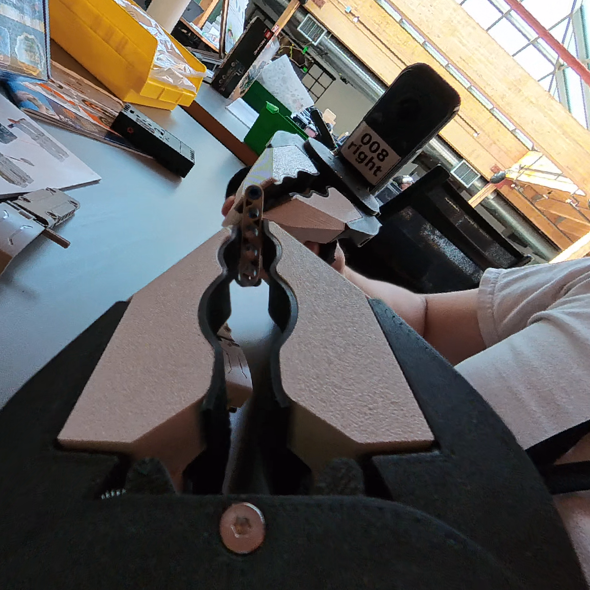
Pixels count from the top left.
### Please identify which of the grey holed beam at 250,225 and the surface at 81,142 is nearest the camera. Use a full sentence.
Of the grey holed beam at 250,225 and the surface at 81,142, the shallower in depth is the grey holed beam at 250,225.

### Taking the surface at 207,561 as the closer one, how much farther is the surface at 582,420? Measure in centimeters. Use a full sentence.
Measured from the camera, the surface at 582,420 sits behind the surface at 207,561 by 23.0 cm.

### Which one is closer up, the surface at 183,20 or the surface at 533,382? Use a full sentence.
In the comparison between the surface at 183,20 and the surface at 533,382, the closer to the camera is the surface at 533,382.

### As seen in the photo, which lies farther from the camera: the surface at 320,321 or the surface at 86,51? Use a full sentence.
Seen from the camera, of the surface at 320,321 and the surface at 86,51 the further one is the surface at 86,51.

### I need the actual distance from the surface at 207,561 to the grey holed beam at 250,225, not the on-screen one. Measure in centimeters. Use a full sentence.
From the surface at 207,561 to the grey holed beam at 250,225 it is 10.6 cm.

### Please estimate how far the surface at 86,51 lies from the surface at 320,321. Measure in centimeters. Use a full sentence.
As the crow flies, the surface at 86,51 to the surface at 320,321 is 62.0 cm.

